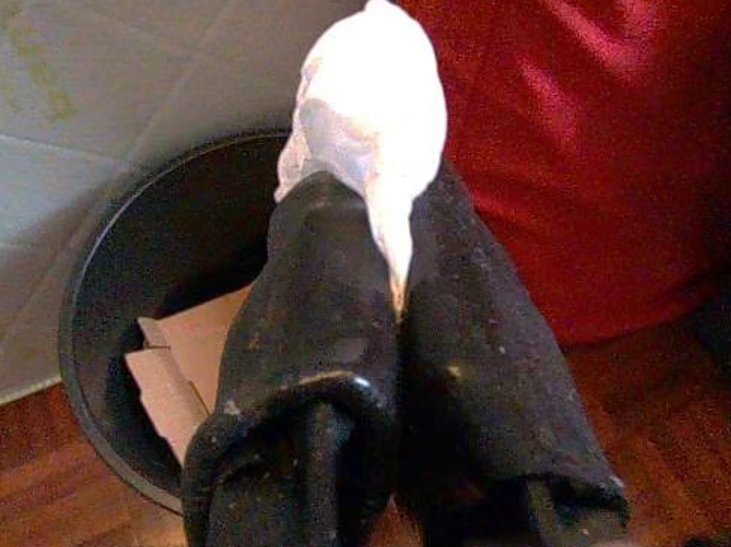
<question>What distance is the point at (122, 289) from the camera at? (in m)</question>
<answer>The point at (122, 289) sits about 0.438 m away.</answer>
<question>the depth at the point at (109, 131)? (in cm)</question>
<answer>Somewhere near 40.0 cm.</answer>
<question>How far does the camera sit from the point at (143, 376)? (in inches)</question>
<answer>It's 17.3 in away.</answer>
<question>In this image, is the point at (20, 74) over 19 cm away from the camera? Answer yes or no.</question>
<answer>yes</answer>
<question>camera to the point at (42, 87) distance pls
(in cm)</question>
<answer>Around 35.4 cm.</answer>
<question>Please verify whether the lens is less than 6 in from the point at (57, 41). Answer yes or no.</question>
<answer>no</answer>
